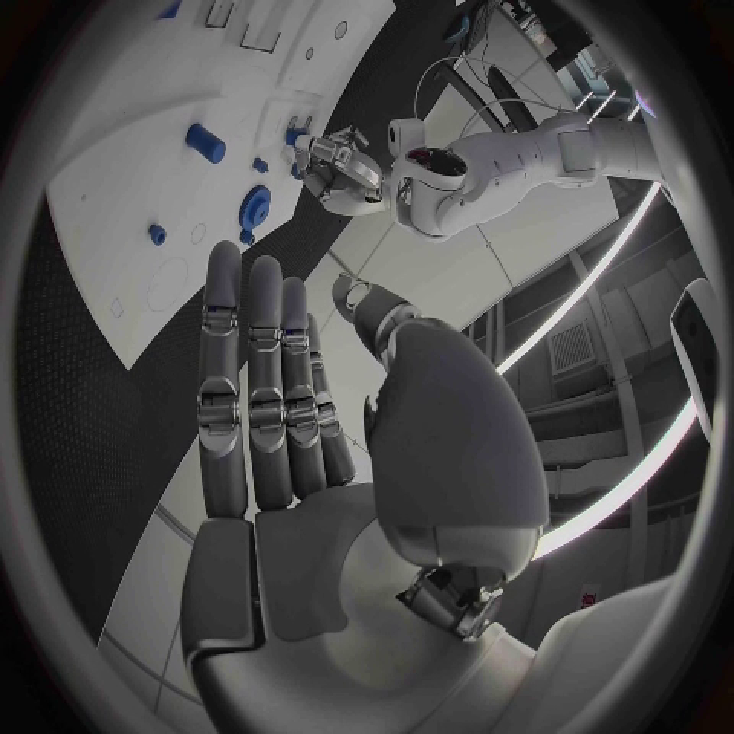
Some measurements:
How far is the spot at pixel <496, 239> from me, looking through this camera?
about 4.0 feet
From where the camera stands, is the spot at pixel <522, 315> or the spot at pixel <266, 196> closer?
the spot at pixel <266, 196>
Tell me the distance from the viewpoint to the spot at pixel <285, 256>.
about 1.8 feet
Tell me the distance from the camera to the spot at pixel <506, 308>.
about 10.6 feet
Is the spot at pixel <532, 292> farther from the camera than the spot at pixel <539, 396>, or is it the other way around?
the spot at pixel <532, 292>
